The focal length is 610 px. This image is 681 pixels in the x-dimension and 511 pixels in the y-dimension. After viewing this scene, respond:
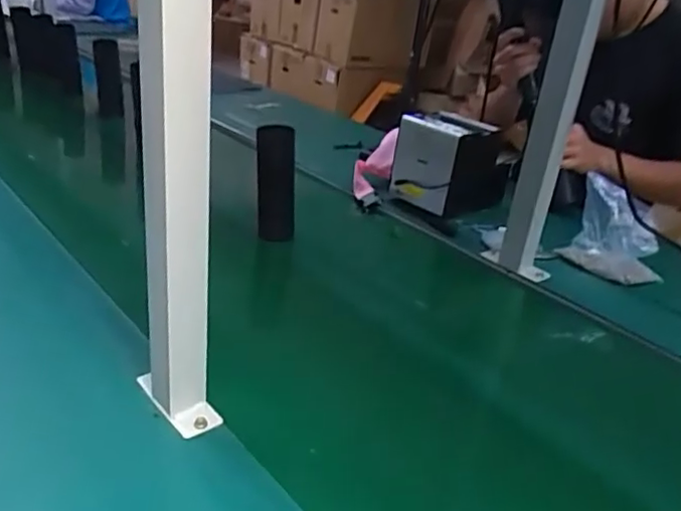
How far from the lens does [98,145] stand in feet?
5.239

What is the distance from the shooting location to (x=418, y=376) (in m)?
1.124

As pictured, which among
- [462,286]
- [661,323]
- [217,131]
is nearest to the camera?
[661,323]

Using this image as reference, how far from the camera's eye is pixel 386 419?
114.9 cm

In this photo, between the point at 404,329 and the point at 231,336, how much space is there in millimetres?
713

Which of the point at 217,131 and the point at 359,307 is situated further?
the point at 217,131

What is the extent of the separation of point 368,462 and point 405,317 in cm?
28.6

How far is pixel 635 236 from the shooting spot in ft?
2.921

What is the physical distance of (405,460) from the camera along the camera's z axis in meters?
1.118

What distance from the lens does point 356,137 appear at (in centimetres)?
142.8

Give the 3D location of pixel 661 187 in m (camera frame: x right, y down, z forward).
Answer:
(0.608, -0.129, 1.184)

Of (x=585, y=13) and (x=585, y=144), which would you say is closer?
(x=585, y=13)

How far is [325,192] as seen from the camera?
1.126 meters

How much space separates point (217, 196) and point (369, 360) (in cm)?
69.2

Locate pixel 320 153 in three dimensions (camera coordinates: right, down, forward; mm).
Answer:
(-46, -230, 1387)

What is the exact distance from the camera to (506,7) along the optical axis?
1.100 m

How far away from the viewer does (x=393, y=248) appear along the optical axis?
105.1 centimetres

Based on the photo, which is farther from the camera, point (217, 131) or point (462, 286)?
point (217, 131)

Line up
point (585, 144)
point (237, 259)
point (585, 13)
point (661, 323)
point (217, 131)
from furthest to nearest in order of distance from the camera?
point (237, 259), point (217, 131), point (585, 144), point (661, 323), point (585, 13)

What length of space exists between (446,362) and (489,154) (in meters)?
0.370

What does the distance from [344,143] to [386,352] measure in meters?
0.522

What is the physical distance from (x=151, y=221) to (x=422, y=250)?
0.607 metres

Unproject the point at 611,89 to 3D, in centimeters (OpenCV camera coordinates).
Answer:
(53.6, -33.0, 123.6)
